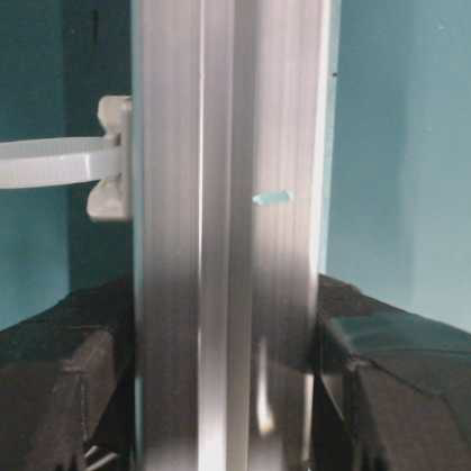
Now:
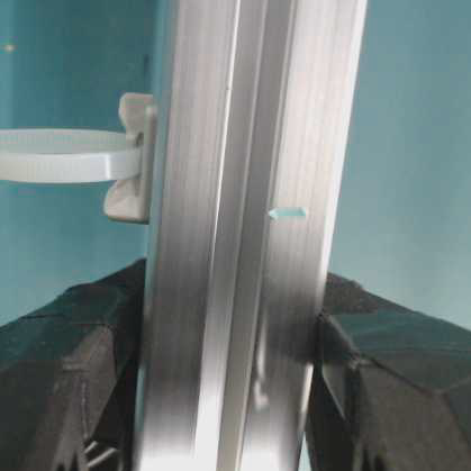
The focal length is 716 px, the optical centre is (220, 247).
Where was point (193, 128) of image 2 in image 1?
moved
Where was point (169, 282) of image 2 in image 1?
moved
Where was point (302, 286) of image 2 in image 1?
moved
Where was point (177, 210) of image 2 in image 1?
moved
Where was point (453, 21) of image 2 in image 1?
out of view
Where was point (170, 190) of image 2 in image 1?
moved
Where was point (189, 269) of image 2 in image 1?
moved
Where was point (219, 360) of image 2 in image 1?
moved
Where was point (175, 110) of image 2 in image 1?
moved
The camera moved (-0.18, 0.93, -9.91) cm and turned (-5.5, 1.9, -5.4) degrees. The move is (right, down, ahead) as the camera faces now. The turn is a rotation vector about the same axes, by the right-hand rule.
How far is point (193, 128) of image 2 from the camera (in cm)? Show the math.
Match in image 1: it moved, so can't triangulate
Depth: about 10.8 cm
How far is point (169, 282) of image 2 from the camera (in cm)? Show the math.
Match in image 1: it moved, so can't triangulate
Depth: about 11.2 cm
